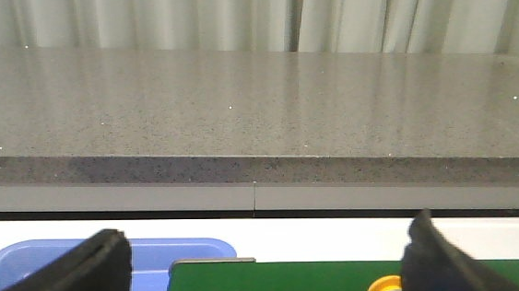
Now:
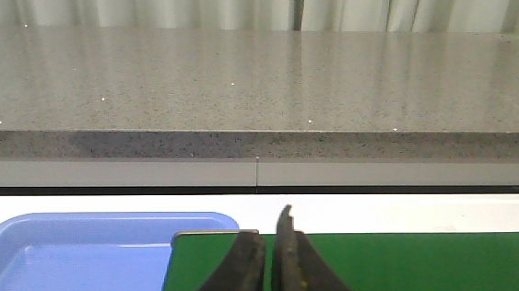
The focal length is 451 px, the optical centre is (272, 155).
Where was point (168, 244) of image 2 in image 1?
[165, 271]
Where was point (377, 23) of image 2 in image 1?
[373, 44]
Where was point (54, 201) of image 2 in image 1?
[53, 226]
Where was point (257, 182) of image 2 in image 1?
[254, 206]
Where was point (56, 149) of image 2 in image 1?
[56, 175]
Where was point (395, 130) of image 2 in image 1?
[389, 155]
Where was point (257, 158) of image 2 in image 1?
[254, 183]
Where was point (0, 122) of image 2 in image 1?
[0, 147]
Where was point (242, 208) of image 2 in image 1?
[240, 233]
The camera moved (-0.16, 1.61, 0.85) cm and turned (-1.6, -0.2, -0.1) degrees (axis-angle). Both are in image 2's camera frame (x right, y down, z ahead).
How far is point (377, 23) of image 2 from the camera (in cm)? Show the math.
In image 1: (373, 44)
Lens distortion: small
Without the rotation = (373, 44) rotated by (1.6, 0.2, 0.1) degrees = (376, 31)
Shift in y = 31 − 23 = 8 px, too small to triangulate
Depth by eye ≈ 109.6 cm
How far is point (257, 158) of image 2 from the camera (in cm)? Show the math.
In image 1: (254, 183)
Lens distortion: small
Without the rotation = (254, 183) rotated by (1.6, 0.2, 0.1) degrees = (256, 170)
Shift in y = 170 − 158 = 12 px
Pixels from centre = 170 − 155 = 15 px
Depth = (focal length × move down − pixels from centre × move ahead) / shift = (451 × 1.61 − 15 × 0.85) / 12 = (726.11 − 12.75) / 12 = 713.36 / 12 = 59.4 cm
